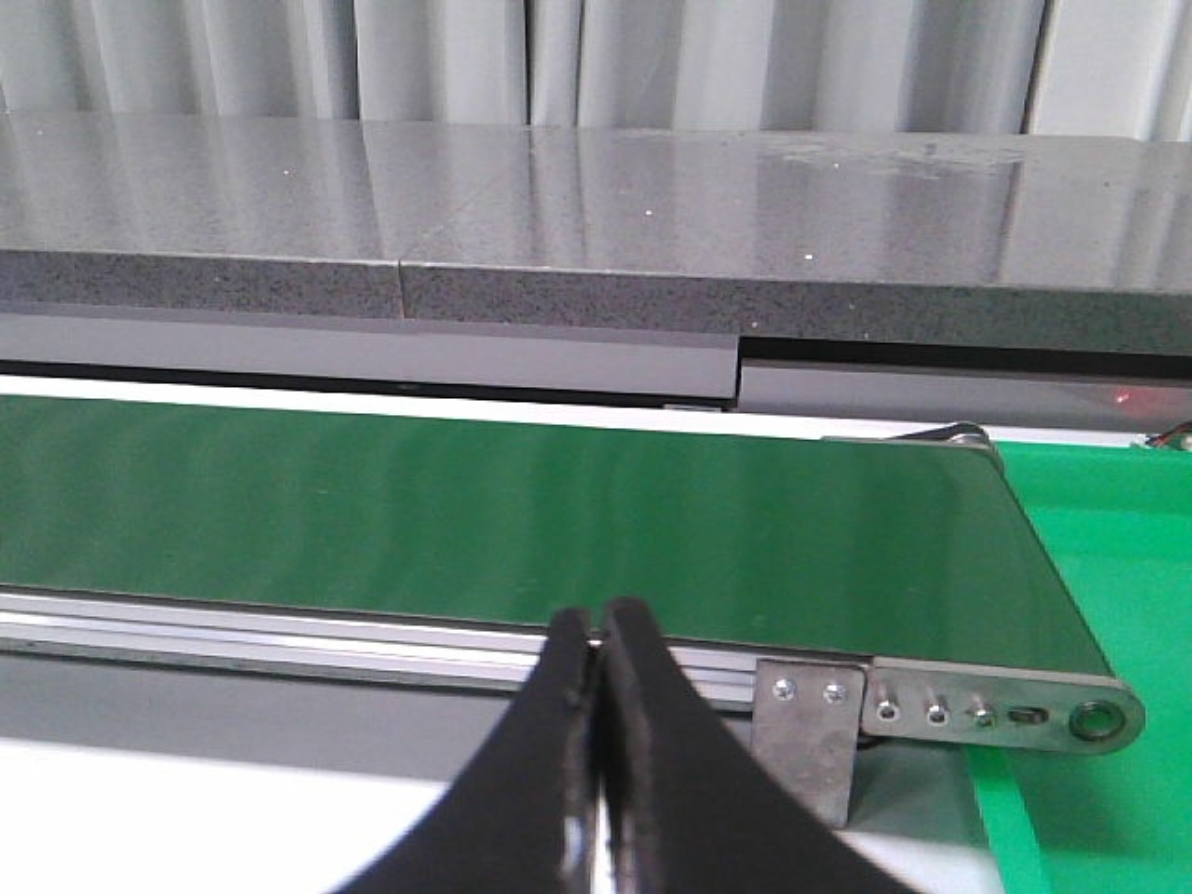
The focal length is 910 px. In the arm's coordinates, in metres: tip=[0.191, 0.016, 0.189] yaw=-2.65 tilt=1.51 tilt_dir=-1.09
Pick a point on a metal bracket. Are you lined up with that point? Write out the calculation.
Metal bracket: at (809, 703)
Spot straight below the gripper: below the image
Error right in the image: about 0.070 m
Error up in the image: about 0.141 m
Image right, in the arm's axes = (cos(yaw), sin(yaw)) = (cos(-2.65), sin(-2.65)) = (-0.882, -0.472)
Image up, in the arm's axes = (-sin(yaw), cos(yaw)) = (0.472, -0.882)
Move = error right * image right + error up * image up = 0.070 * (-0.882, -0.472) + 0.141 * (0.472, -0.882) = (0.005, -0.157) m
New position = tip + move = (0.191, 0.016) + (0.005, -0.157) = (0.196, -0.141) m
Distance to move = sqrt(0.005^2 + (-0.157)^2) = 0.157 m
Lined up (within 0.02 m)? 0.157 >= 0.02, so no
